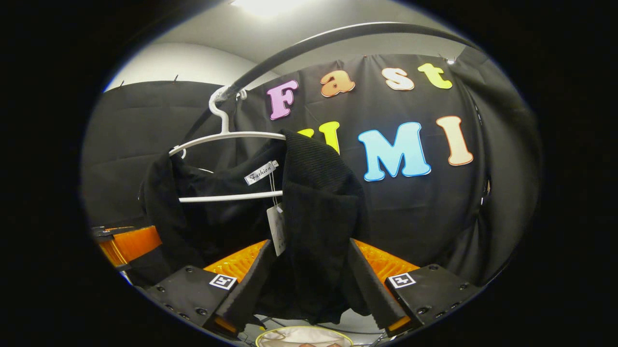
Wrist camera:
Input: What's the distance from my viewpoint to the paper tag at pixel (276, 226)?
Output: It's about 8.7 inches away.
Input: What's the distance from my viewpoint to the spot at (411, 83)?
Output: It's about 24.8 inches away.
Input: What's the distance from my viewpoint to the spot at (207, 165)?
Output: It's about 43.6 inches away.
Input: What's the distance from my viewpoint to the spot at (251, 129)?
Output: It's about 43.3 inches away.
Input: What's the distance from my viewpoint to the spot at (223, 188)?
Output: It's about 8.8 inches away.
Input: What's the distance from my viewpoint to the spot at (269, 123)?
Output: It's about 42.2 inches away.
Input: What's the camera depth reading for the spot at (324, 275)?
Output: 8.0 inches.
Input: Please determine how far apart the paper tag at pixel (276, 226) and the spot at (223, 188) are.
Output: Somewhere around 4.4 inches.
